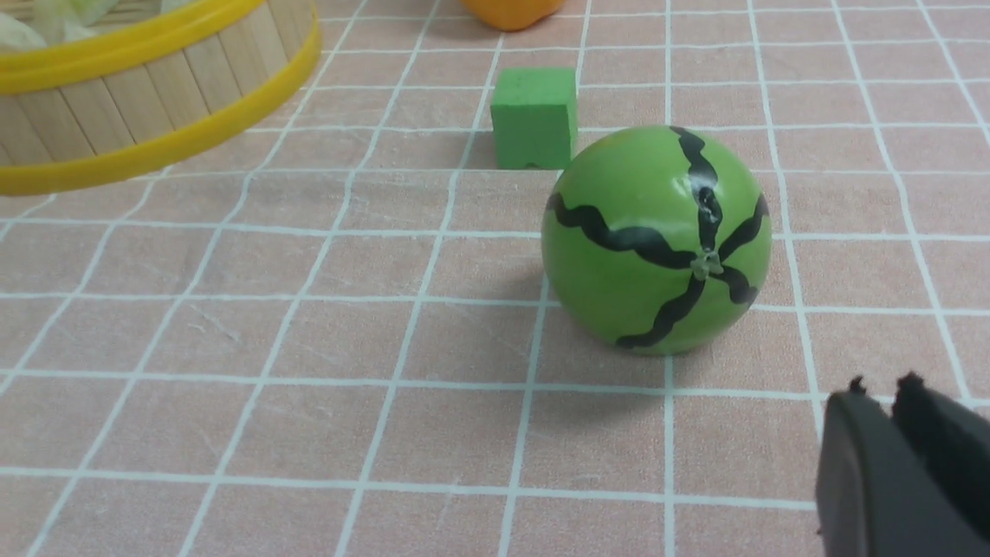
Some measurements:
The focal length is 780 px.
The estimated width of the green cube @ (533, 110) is 3.7 centimetres.
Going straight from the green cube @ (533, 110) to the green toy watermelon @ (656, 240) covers 13.1 centimetres.
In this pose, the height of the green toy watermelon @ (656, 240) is 7.7 centimetres.
